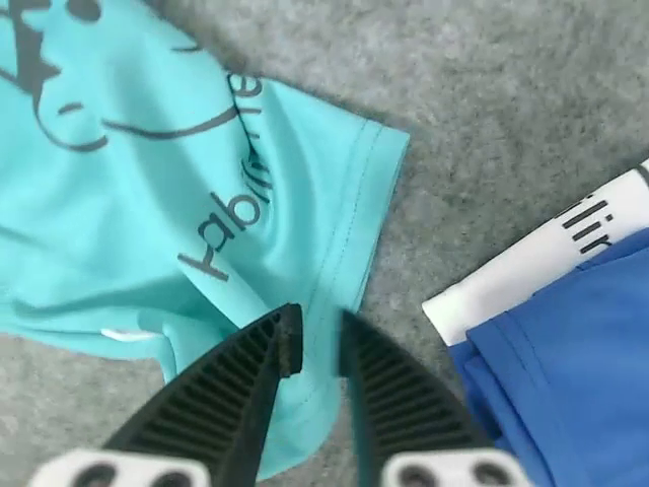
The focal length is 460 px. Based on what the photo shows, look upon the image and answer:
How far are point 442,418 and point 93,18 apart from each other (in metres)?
0.162

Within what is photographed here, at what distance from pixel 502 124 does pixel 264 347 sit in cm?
13.4

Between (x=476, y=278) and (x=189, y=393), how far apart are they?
133 mm

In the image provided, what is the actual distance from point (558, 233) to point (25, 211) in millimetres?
201

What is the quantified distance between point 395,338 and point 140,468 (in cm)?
14.9

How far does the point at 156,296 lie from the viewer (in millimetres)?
171

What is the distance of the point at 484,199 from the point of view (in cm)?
19.3

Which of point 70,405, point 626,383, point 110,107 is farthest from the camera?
point 70,405

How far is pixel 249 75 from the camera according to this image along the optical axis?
170mm

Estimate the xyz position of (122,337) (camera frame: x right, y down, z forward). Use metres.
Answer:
(-0.080, 0.035, 0.173)

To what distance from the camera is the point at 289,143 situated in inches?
6.54

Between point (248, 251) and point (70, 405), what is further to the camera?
point (70, 405)

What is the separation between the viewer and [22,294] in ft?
0.556

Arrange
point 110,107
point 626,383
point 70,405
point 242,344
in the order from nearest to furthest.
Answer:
point 242,344, point 110,107, point 626,383, point 70,405

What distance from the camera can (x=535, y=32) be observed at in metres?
0.177

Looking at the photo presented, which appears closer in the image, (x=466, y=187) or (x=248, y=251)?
(x=248, y=251)

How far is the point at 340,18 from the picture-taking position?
171mm

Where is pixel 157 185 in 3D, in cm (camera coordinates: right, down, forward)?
(-6.1, -2.0, 15.7)

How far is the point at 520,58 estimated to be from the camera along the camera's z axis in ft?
0.586

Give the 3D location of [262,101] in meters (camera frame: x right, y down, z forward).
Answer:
(-0.026, -0.051, 0.163)

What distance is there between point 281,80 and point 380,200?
59 mm

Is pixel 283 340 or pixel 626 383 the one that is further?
pixel 626 383

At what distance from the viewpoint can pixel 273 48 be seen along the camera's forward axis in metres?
0.172
